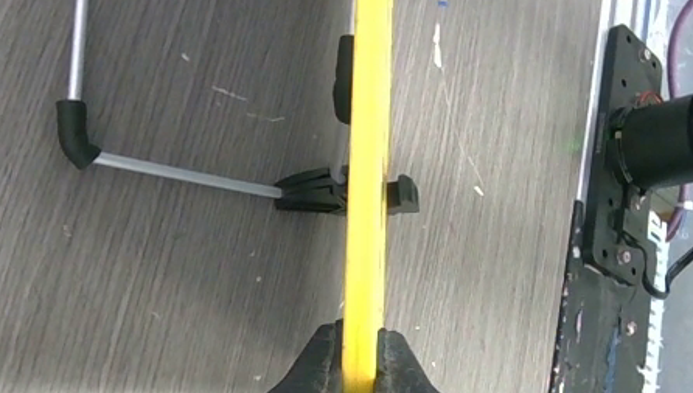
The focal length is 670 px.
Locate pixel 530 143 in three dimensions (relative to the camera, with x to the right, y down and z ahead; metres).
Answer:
(0.124, -0.035, 0.454)

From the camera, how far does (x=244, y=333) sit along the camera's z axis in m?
0.30

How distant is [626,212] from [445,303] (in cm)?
19.3

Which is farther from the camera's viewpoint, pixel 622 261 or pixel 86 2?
pixel 622 261

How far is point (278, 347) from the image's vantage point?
1.011 ft

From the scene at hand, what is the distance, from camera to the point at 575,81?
50.0 cm

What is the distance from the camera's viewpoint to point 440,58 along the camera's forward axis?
16.12 inches

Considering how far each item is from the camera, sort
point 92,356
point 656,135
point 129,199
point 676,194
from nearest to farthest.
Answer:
point 92,356 → point 129,199 → point 656,135 → point 676,194

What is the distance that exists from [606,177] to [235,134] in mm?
299

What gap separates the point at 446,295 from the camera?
381 millimetres

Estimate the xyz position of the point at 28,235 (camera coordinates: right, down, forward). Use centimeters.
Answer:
(-11.8, 1.5, 25.1)

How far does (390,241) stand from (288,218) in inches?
2.58

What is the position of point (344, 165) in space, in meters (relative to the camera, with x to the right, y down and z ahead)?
(-0.001, -0.015, 0.349)

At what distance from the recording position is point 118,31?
0.29 metres

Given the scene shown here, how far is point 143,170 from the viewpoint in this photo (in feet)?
0.92

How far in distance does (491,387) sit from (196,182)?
0.712ft

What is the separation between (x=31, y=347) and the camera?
0.24 metres

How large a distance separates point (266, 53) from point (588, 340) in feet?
0.98

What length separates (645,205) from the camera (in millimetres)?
521

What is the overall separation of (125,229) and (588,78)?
0.38 metres

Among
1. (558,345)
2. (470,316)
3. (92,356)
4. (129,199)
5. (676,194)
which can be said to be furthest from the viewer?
(676,194)

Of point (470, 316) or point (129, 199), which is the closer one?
point (129, 199)

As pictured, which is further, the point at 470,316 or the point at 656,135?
the point at 656,135
